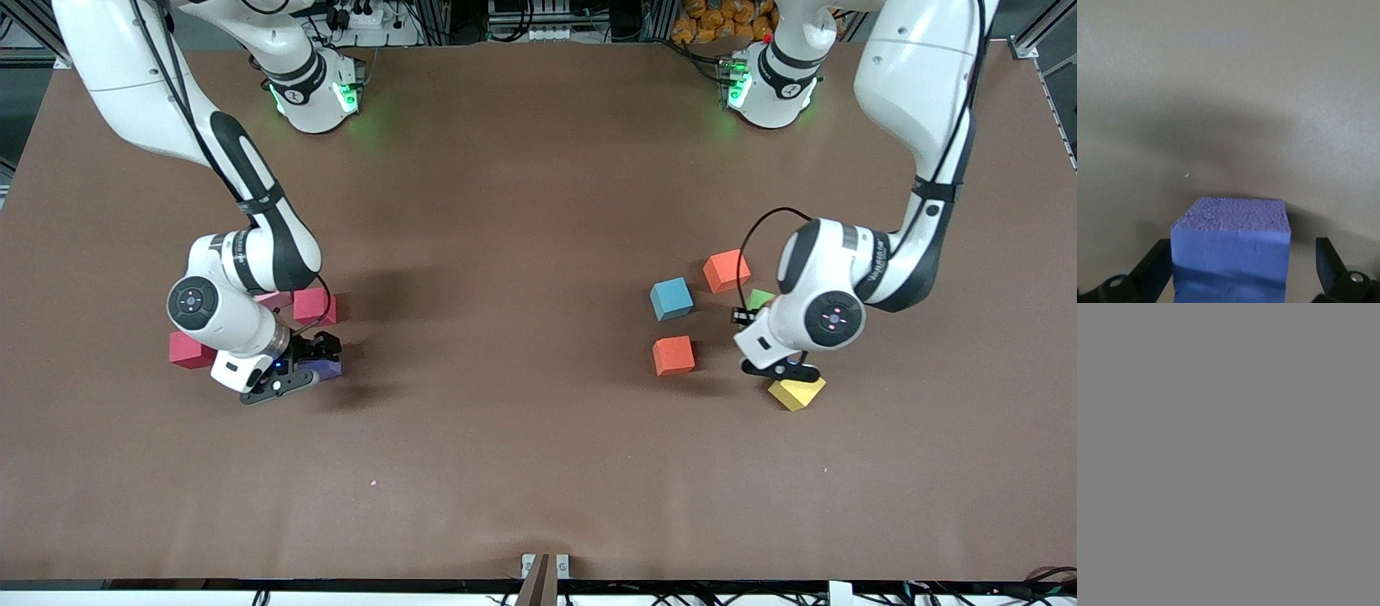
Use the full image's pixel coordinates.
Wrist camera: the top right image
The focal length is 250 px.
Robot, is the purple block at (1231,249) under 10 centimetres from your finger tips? Yes.
